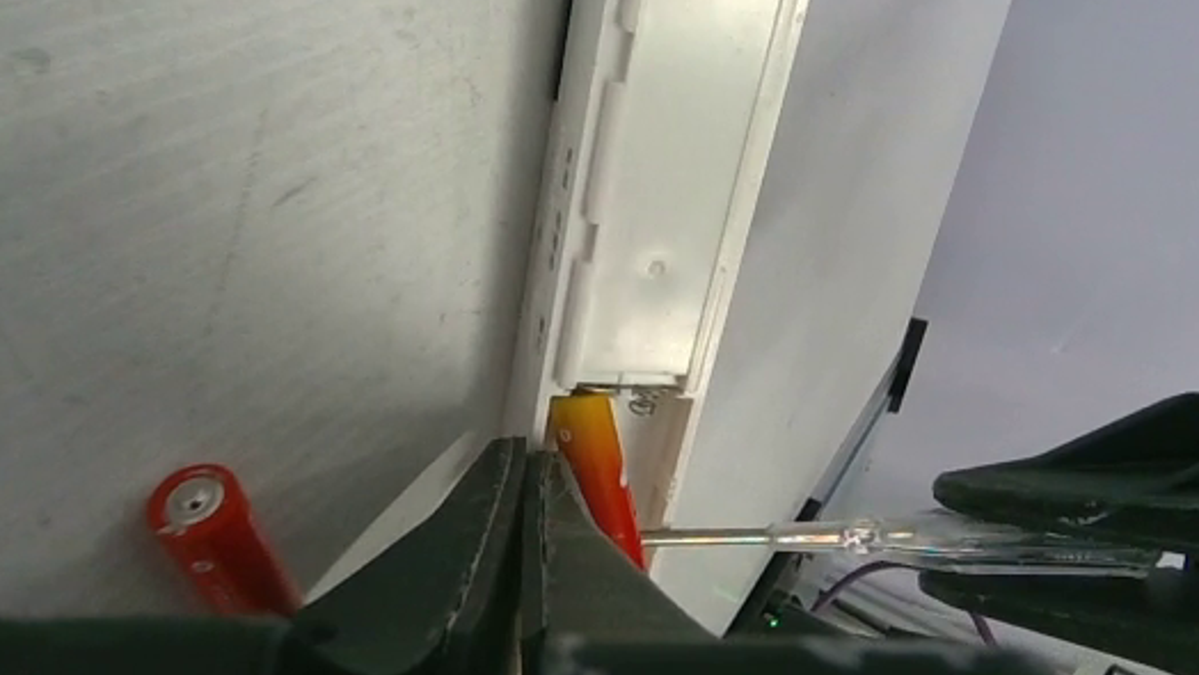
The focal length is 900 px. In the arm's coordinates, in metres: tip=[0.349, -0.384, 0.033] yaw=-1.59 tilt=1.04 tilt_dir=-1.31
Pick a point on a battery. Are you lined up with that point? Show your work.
Battery: pixel (598, 481)
Where the gripper would land if lowered straight down: (458, 435)
Gap right in the image: about 0.002 m
Gap up in the image: about 0.001 m
Image right, in the arm's axes = (cos(yaw), sin(yaw)) = (cos(-1.59), sin(-1.59)) = (-0.019, -1.000)
Image up, in the arm's axes = (-sin(yaw), cos(yaw)) = (1.000, -0.019)
Move = gap right * image right + gap up * image up = 0.002 * (-0.019, -1.000) + 0.001 * (1.000, -0.019) = (0.001, -0.002) m
Goal = tip + move = (0.349, -0.384) + (0.001, -0.002) = (0.350, -0.386) m
Length of the move = sqrt(0.001^2 + (-0.002)^2) = 0.002 m
Lined up (within 0.02 m)? 0.002 < 0.02, so yes
